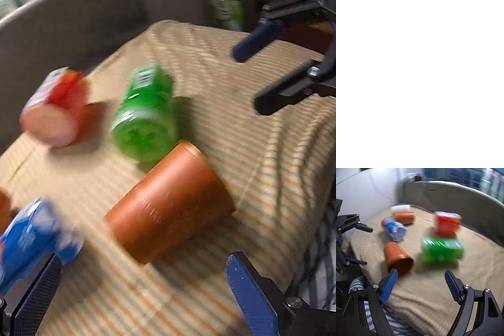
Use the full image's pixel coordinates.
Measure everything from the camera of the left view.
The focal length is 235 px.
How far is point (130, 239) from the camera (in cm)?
16.2
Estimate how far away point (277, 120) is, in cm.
22.9
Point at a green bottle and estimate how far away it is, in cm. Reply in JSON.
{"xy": [144, 116], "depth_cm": 20.4}
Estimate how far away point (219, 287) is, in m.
0.169
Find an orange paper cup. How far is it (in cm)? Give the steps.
Position in the image: (170, 206)
Edges: (127, 252), (214, 169)
Apparent span = sqrt((214 - 127)^2 + (252 - 169)^2) = 120 px
Physical span: about 8.4 cm
Distance from the camera = focal length * physical span / apparent span = 235 * 8.4 / 120 = 16.4 cm
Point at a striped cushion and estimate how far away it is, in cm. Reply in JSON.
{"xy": [281, 150], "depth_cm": 21.1}
